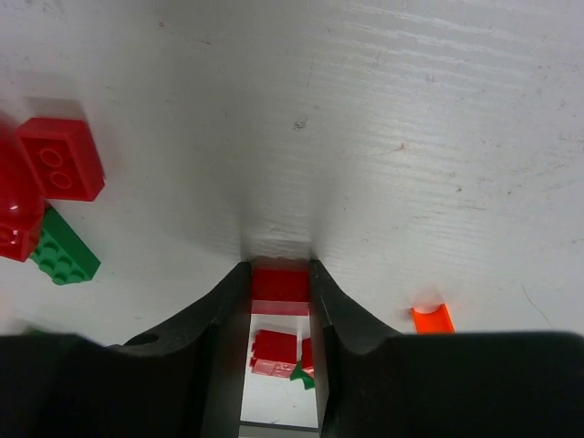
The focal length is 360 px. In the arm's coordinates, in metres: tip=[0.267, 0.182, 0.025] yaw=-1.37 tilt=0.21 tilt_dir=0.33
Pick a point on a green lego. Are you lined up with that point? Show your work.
Green lego: pixel (61, 255)
Spot straight below the gripper: (281, 268)
Gap right in the image ≈ -0.083 m
Gap up in the image ≈ 0.014 m
Image right, in the arm's axes = (cos(yaw), sin(yaw)) = (cos(-1.37), sin(-1.37)) = (0.199, -0.980)
Image up, in the arm's axes = (-sin(yaw), cos(yaw)) = (0.980, 0.199)
Move = gap right × image right + gap up × image up = -0.083 × (0.199, -0.980) + 0.014 × (0.980, 0.199) = (-0.003, 0.084) m
Target = tip + move = (0.267, 0.182) + (-0.003, 0.084) = (0.264, 0.266) m
Distance to move = √((-0.003)² + 0.084²) = 0.084 m
Lined up (within 0.02 m)? 0.084 ≥ 0.02, so no
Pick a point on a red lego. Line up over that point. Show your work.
Red lego: pixel (59, 148)
Spot straight below the gripper: (281, 268)
Gap right in the image ≈ -0.064 m
Gap up in the image ≈ 0.059 m
Image right, in the arm's axes = (cos(yaw), sin(yaw)) = (cos(-1.37), sin(-1.37)) = (0.199, -0.980)
Image up, in the arm's axes = (-sin(yaw), cos(yaw)) = (0.980, 0.199)
Move = gap right × image right + gap up × image up = -0.064 × (0.199, -0.980) + 0.059 × (0.980, 0.199) = (0.045, 0.074) m
Target = tip + move = (0.267, 0.182) + (0.045, 0.074) = (0.312, 0.256) m
Distance to move = √(0.045² + 0.074²) = 0.087 m
Already lined up (within 0.02 m)? 0.087 ≥ 0.02, so no
